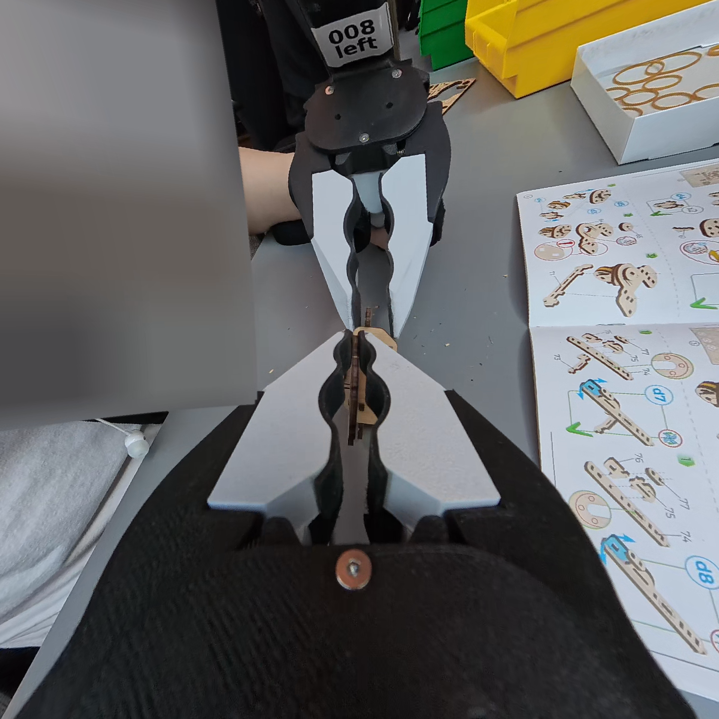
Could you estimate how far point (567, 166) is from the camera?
26.6 centimeters.
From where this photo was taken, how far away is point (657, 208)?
20.3 centimeters.
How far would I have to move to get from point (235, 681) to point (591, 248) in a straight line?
25.6 centimeters.
